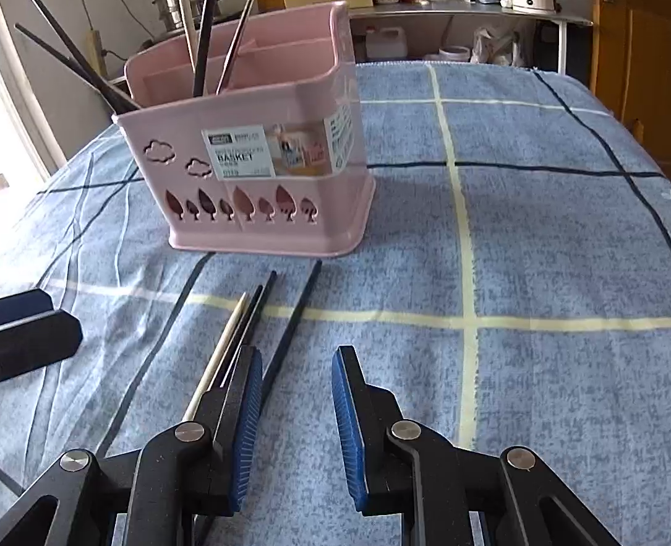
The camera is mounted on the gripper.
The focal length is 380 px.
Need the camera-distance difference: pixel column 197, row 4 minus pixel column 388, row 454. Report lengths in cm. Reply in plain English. Roughly 100.5 centimeters farther from the camera.
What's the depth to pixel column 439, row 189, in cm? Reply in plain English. 26.6 centimeters, roughly.
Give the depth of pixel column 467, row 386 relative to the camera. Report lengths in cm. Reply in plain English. Approximately 15.9 centimeters.
